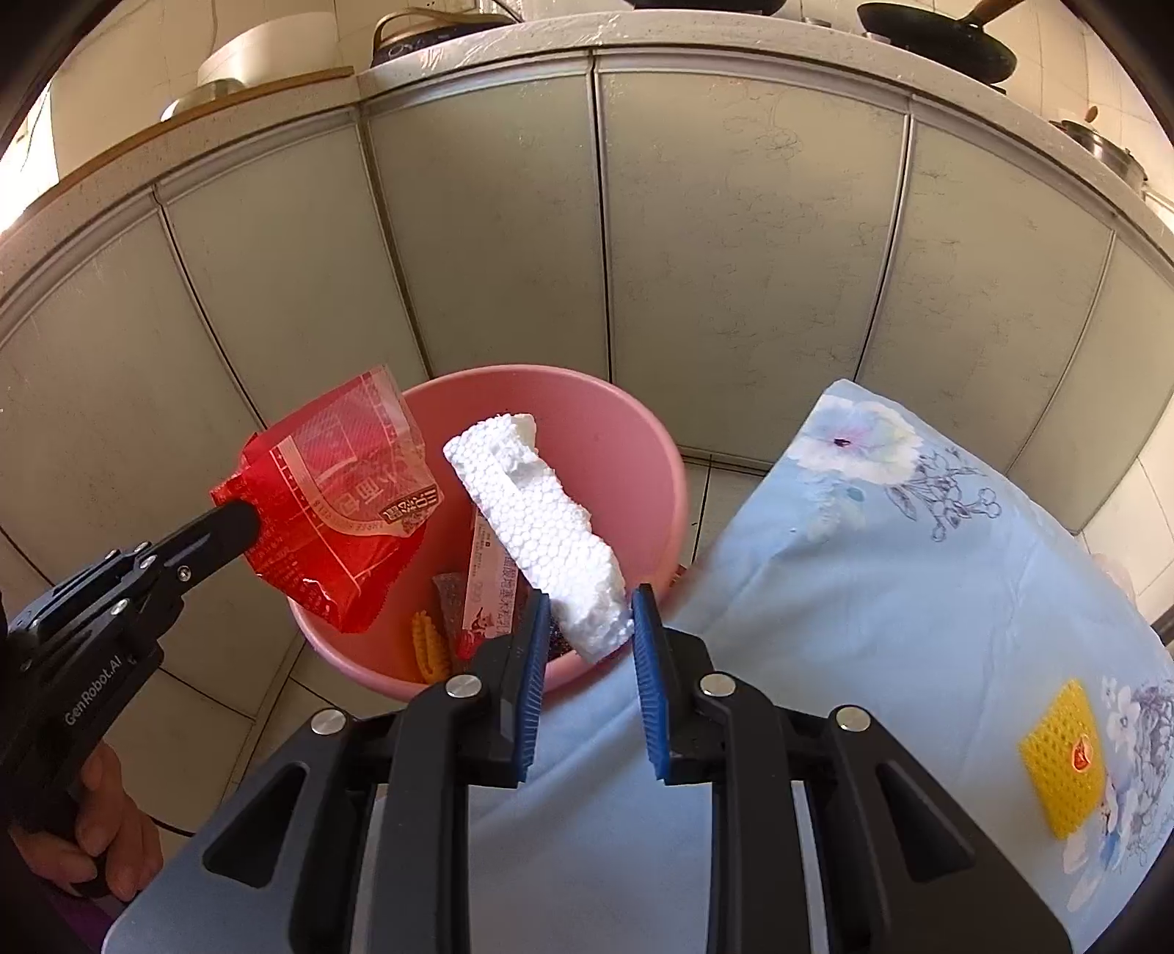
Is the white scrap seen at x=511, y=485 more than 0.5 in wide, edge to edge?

Yes

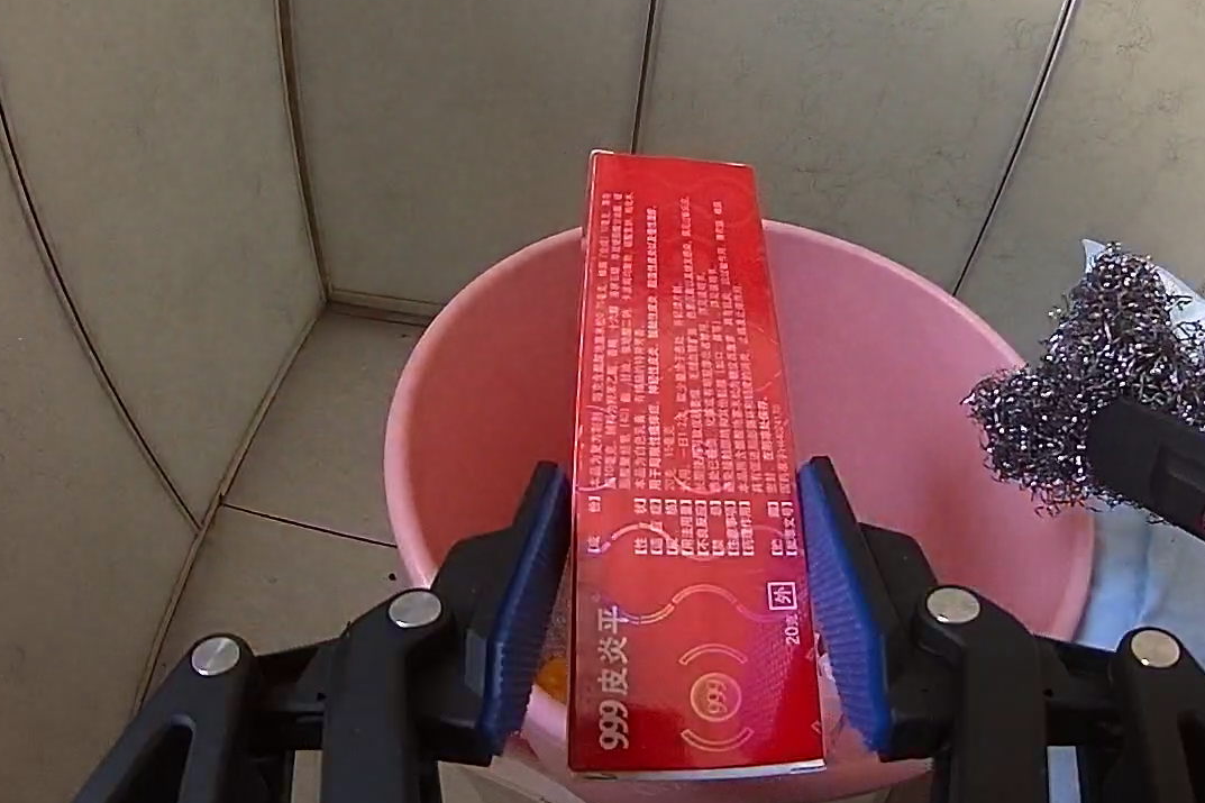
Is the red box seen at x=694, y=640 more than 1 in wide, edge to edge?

Yes

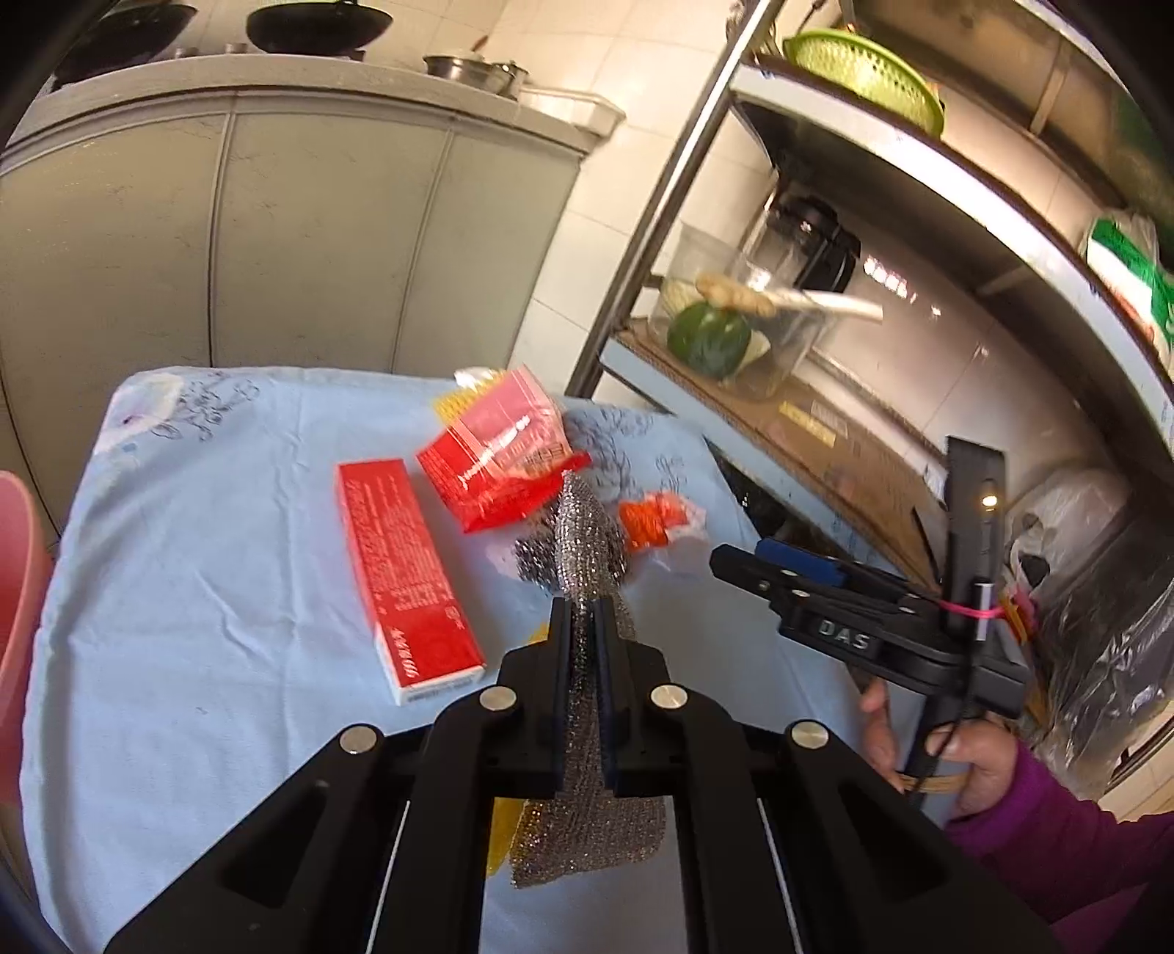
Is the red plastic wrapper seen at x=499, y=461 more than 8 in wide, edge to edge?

No

